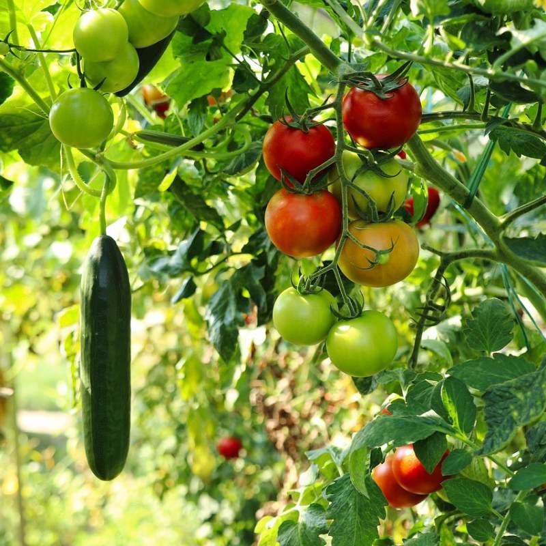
> What depth does the camera see pixel [317, 211] at?
a. 193 cm
b. 20 cm
c. 90 cm
d. 42 cm
c.
> The tomato leaf seen at [491, 370] and the yellow-green tomato seen at [370, 184]: distance?
a. 18 cm
b. 27 cm
a.
> Let me know the depth of the cluster of tomatoes seen at [324, 222].
a. 90 cm
b. 63 cm
a.
> What is the distance between the camera and the dark green cucumber seen at [106, 358]?
a. 213 cm
b. 141 cm
c. 93 cm
d. 61 cm
c.
> Tell me the distance between the dark green cucumber seen at [106, 358] and the ripe red tomato seen at [382, 116].
a. 30 cm
b. 50 cm
a.
